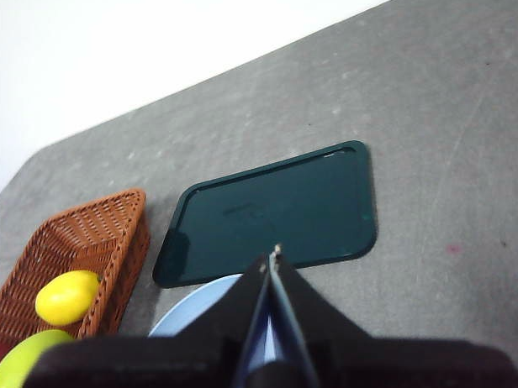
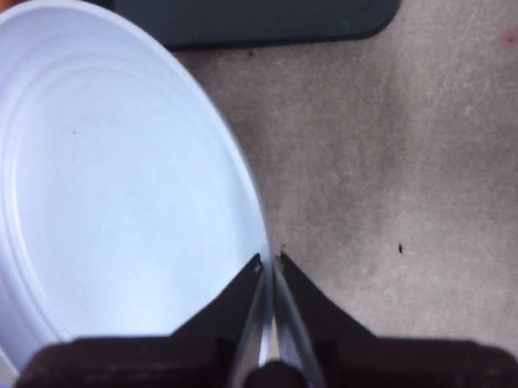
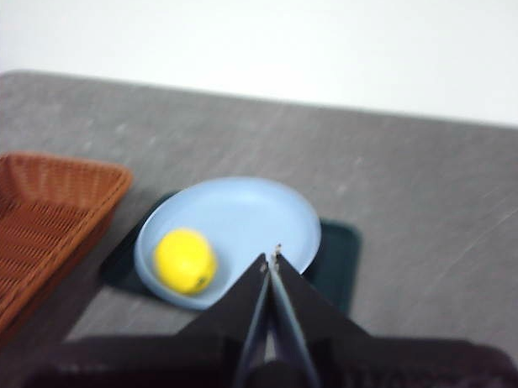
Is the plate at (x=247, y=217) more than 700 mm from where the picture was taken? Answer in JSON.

{"result": false}

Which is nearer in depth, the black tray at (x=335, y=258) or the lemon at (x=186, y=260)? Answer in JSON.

{"result": "lemon"}

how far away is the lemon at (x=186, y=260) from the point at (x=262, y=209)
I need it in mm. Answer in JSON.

{"result_mm": 146}

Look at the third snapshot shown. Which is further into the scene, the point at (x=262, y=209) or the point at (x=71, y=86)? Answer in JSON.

{"result": "point at (x=71, y=86)"}

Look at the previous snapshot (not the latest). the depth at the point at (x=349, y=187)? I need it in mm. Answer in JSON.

{"result_mm": 238}

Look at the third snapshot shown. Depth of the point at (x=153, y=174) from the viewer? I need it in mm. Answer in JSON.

{"result_mm": 568}

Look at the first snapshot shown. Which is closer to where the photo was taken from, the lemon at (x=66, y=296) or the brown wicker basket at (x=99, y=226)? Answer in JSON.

{"result": "lemon"}

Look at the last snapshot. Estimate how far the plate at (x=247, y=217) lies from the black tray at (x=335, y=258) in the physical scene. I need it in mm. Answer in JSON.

{"result_mm": 119}

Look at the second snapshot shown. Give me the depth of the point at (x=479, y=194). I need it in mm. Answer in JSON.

{"result_mm": 211}

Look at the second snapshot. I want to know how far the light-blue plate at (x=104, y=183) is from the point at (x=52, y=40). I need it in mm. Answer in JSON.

{"result_mm": 65}

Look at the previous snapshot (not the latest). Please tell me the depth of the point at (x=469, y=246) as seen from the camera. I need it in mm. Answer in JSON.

{"result_mm": 212}

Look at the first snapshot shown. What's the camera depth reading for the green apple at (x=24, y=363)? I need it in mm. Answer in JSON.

{"result_mm": 350}

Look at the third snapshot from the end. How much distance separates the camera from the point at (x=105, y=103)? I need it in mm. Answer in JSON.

{"result_mm": 887}

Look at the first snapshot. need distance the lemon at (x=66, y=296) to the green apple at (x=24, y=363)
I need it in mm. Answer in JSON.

{"result_mm": 92}

